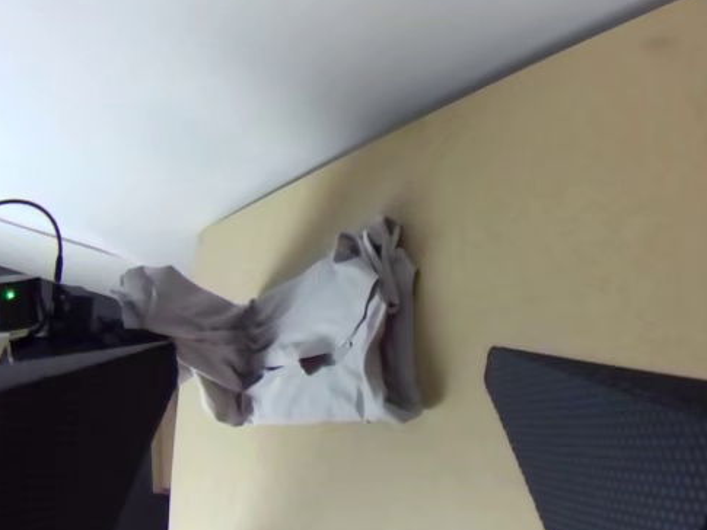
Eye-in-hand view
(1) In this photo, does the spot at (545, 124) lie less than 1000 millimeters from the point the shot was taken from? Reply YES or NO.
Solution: YES
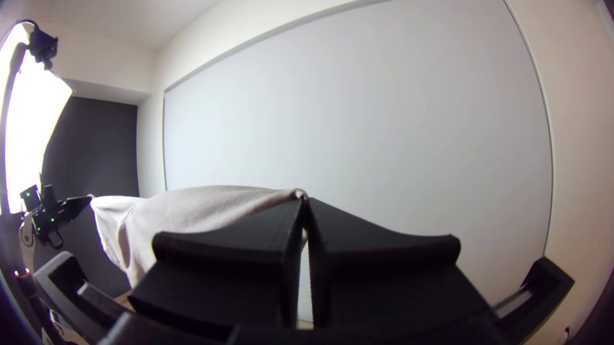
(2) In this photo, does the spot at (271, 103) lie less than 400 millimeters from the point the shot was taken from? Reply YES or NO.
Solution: NO
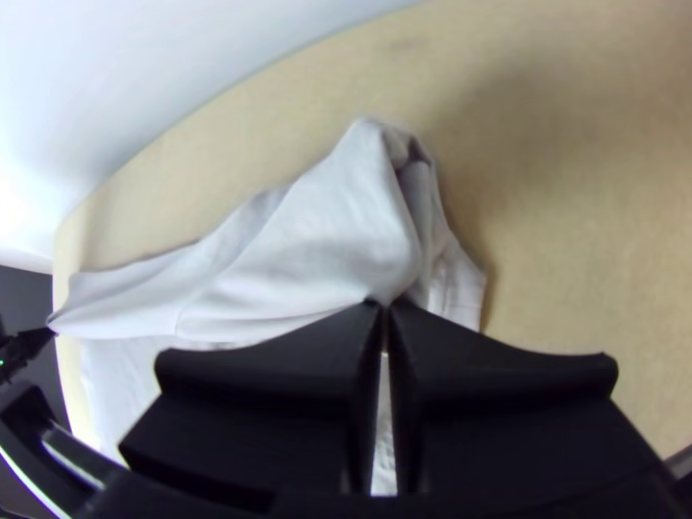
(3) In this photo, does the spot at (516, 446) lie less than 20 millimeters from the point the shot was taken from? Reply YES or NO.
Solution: NO
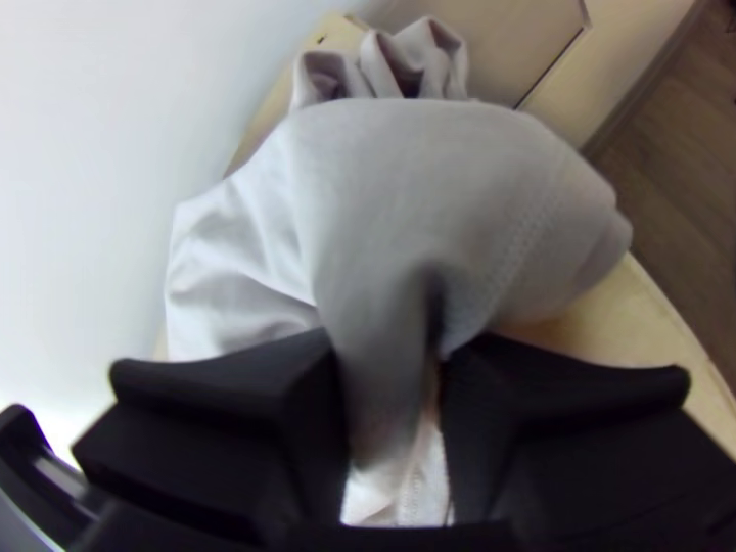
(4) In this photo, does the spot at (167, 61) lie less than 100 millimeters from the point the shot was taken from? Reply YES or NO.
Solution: NO
